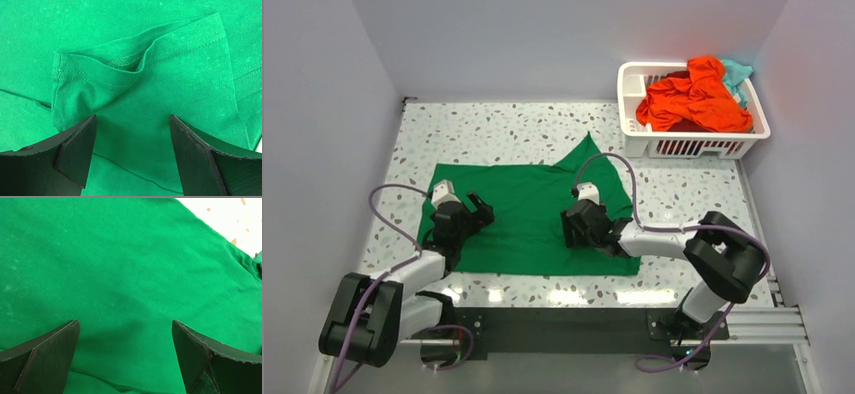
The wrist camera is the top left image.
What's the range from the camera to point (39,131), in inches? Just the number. 6
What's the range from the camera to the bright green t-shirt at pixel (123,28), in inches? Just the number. 5
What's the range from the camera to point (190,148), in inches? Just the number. 4
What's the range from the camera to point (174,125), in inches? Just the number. 5
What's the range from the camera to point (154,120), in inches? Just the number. 6
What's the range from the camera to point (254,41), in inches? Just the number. 5
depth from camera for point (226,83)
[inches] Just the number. 5
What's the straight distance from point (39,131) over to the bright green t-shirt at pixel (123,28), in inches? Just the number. 5
